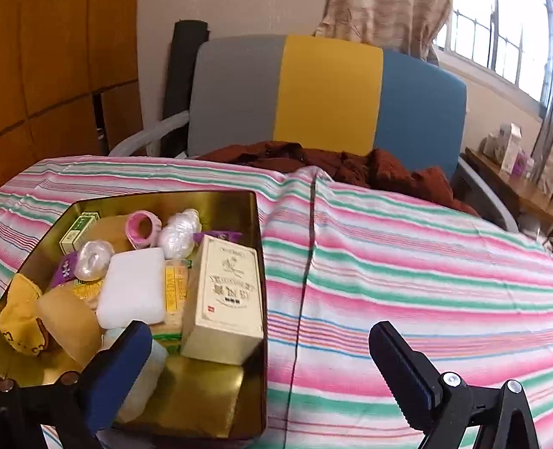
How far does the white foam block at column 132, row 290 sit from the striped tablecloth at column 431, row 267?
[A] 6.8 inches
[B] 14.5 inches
B
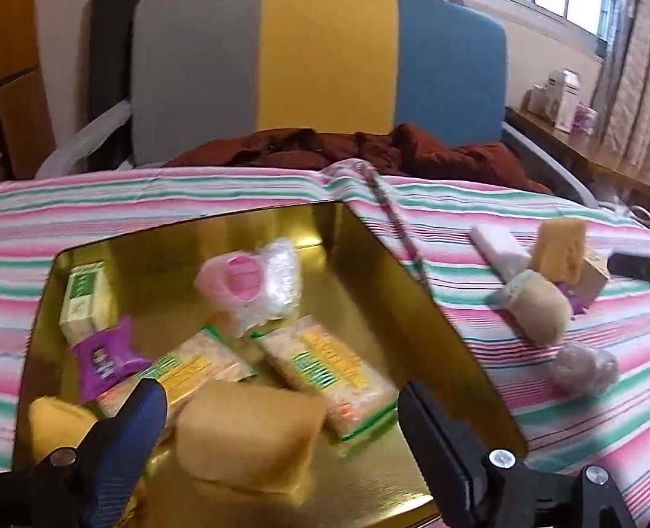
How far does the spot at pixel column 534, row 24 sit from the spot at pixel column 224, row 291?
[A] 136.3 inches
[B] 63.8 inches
B
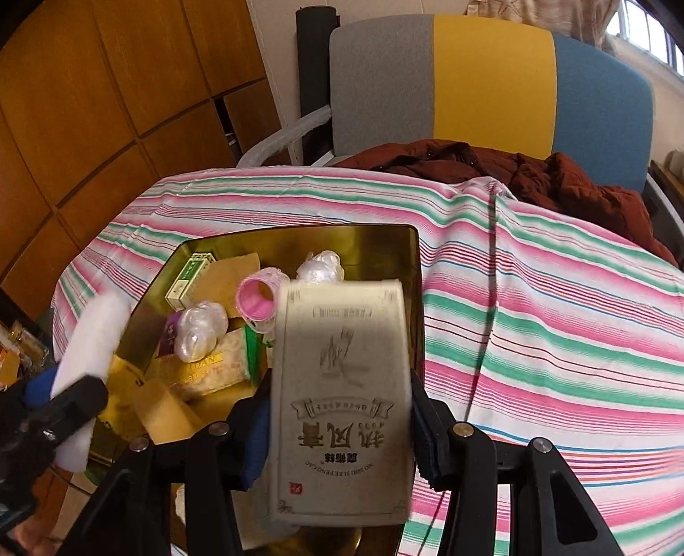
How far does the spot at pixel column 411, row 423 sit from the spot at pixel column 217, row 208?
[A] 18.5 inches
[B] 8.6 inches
A
